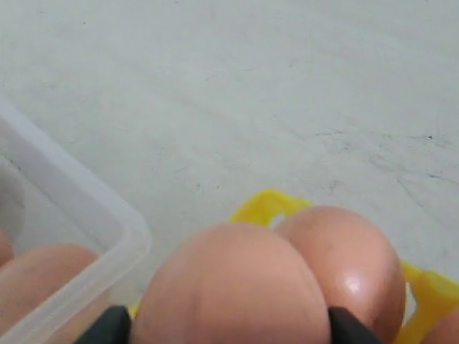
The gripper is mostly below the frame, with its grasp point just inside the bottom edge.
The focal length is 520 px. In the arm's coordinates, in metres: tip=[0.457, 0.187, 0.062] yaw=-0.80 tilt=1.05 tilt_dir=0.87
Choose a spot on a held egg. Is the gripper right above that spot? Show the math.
Held egg: at (228, 343)
Going straight down, the gripper lands at: (227, 342)
Offset right in the image ≈ 0.004 m
Offset up in the image ≈ -0.014 m
Image right, in the arm's axes = (cos(yaw), sin(yaw)) = (cos(-0.80), sin(-0.80)) = (0.697, -0.717)
Image up, in the arm's axes = (-sin(yaw), cos(yaw)) = (0.717, 0.697)
Move = offset right × image right + offset up × image up = 0.004 × (0.697, -0.717) + (-0.014) × (0.717, 0.697) = (-0.007, -0.013) m
New position = tip + move = (0.457, 0.187) + (-0.007, -0.013) = (0.450, 0.174) m
Distance to move = √((-0.007)² + (-0.013)²) = 0.015 m
Lined up (within 0.02 m)? 0.015 < 0.02, so yes
